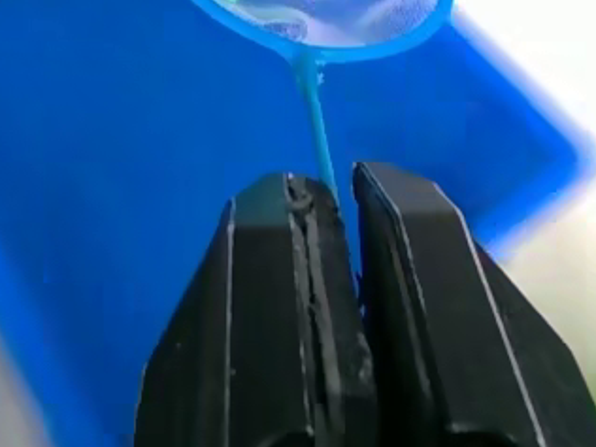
farther of the point at (440,204) and the point at (297,55) = the point at (297,55)
the point at (191,298) camera distance = 0.07 m
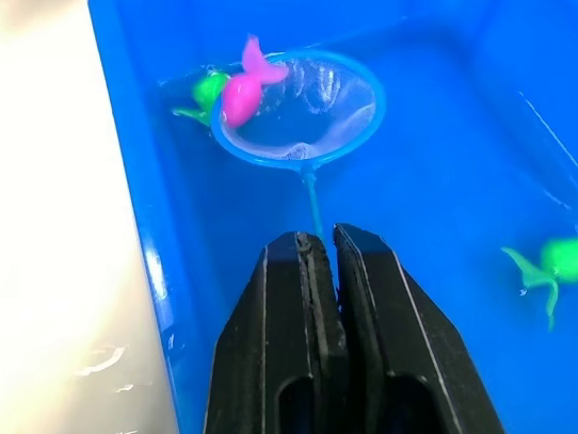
farther of the point at (202,330) and the pink fish at pixel (243,86) = the pink fish at pixel (243,86)
the point at (306,170) camera distance = 0.16 m
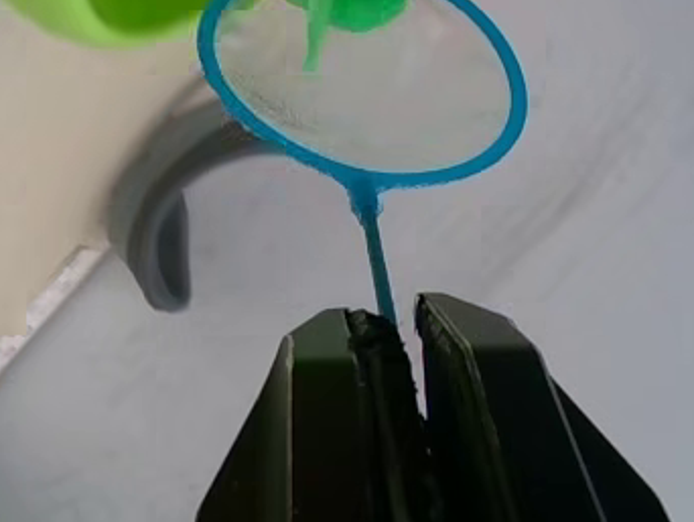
farther of the point at (591,143) and the point at (376,321) = the point at (591,143)
the point at (414,41) camera distance = 0.18 m
